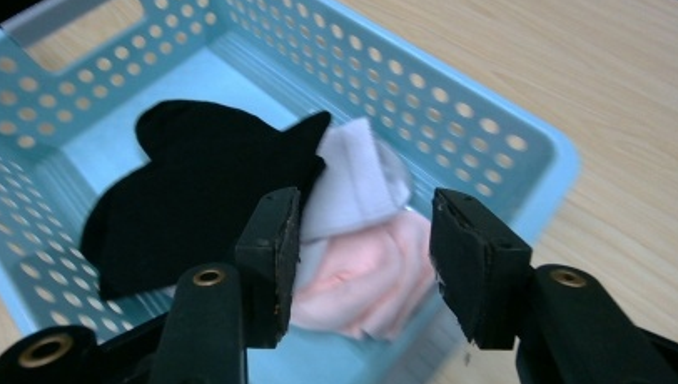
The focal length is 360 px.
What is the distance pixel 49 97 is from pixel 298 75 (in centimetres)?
17.4

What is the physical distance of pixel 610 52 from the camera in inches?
11.45

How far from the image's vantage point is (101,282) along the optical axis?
18.7cm

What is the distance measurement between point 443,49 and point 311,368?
0.851ft

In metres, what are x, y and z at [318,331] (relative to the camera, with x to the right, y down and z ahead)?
(-0.012, 0.079, 0.206)

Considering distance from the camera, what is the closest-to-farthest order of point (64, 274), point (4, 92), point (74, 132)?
point (64, 274) → point (4, 92) → point (74, 132)

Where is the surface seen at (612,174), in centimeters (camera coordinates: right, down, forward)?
(18.2, -1.2, 24.3)

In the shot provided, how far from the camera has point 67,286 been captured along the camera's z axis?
0.566 ft

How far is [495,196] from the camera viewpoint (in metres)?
0.21

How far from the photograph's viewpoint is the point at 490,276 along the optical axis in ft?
0.23

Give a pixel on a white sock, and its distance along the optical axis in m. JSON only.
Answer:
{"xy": [356, 176], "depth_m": 0.219}

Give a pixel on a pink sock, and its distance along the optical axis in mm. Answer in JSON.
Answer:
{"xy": [373, 276], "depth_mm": 195}

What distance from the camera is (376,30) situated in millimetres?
196

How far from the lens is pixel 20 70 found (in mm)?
226

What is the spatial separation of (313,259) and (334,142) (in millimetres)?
75

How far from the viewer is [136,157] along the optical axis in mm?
264

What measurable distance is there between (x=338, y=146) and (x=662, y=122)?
232 millimetres

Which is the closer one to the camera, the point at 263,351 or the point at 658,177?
the point at 263,351

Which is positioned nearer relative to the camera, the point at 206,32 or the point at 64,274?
the point at 64,274
